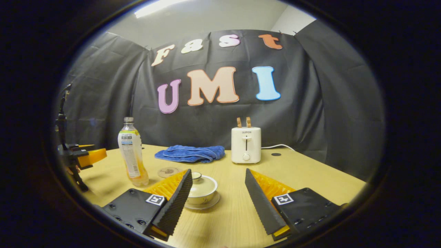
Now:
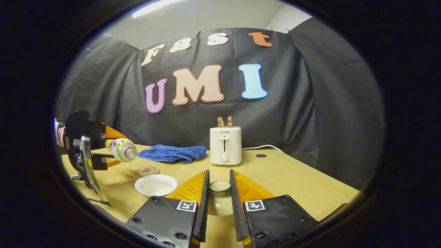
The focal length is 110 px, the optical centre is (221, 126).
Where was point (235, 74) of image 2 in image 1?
[248, 76]
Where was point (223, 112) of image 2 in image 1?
[238, 113]
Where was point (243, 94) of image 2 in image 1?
[257, 96]
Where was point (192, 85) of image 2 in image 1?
[208, 87]
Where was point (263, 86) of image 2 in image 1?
[276, 88]
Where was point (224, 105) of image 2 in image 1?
[239, 106]
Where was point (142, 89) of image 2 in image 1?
[153, 89]
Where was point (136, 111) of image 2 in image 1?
[148, 111]
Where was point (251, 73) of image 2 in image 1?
[265, 75]
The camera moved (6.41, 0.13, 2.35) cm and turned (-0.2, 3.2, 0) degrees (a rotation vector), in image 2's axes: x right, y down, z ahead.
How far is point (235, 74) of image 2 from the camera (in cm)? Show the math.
In image 1: (248, 76)
Lens distortion: too large to triangulate
Depth by eye ≈ 69.2 cm
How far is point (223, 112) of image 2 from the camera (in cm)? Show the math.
In image 1: (238, 113)
Lens distortion: small
Without the rotation = (238, 113) rotated by (0.2, -3.2, 0) degrees = (232, 113)
Shift in x = 232 - 223 = 9 px, too small to triangulate
Depth by eye ≈ 72.3 cm
